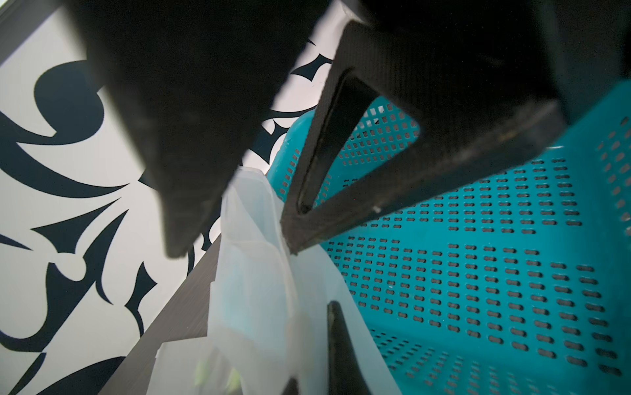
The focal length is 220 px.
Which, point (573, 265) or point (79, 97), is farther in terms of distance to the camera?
point (79, 97)

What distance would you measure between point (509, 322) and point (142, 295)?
616 millimetres

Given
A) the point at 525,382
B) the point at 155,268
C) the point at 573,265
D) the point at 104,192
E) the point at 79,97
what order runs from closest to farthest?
the point at 525,382 → the point at 573,265 → the point at 79,97 → the point at 104,192 → the point at 155,268

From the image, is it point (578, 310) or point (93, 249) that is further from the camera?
point (93, 249)

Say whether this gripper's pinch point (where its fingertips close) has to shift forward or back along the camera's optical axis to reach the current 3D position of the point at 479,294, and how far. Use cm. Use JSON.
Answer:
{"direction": "forward", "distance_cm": 10.7}

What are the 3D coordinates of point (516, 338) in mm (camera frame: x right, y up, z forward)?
(156, -111, 176)

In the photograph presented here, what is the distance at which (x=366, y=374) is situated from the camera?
0.319 feet

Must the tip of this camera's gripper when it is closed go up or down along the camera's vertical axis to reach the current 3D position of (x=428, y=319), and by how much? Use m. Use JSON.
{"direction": "down", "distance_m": 0.065}

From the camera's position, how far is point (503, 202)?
0.229m

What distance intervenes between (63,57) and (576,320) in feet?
2.099

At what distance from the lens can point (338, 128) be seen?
87mm

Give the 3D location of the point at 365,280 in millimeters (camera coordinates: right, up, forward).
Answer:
(53, -101, 263)

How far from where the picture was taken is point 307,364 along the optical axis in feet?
0.206

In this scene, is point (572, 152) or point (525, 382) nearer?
point (525, 382)

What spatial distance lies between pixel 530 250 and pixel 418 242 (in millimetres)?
94

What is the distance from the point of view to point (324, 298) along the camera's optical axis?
3.58 inches

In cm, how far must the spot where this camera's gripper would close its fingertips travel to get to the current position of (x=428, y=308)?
17.0

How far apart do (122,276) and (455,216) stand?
1.947 ft

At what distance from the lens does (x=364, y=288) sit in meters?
0.257

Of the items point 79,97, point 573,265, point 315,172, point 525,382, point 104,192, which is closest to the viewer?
point 315,172

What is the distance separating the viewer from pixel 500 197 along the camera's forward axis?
0.234 m

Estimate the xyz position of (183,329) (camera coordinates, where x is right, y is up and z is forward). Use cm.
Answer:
(-24.4, -23.0, 38.9)

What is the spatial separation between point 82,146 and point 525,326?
59.7 centimetres

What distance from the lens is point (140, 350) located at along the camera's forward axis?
1.386 feet

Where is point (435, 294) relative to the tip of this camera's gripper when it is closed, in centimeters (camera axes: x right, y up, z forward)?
(11.4, -4.6, 12.4)

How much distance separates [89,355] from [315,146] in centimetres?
66.8

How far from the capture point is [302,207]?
87 millimetres
